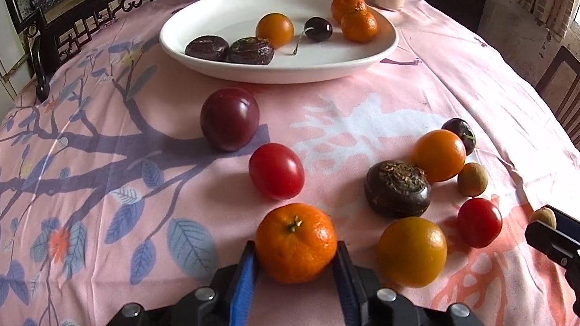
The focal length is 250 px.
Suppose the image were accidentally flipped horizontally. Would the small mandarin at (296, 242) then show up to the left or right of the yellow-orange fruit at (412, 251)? Right.
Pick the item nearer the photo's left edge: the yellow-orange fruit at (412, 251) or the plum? The plum.
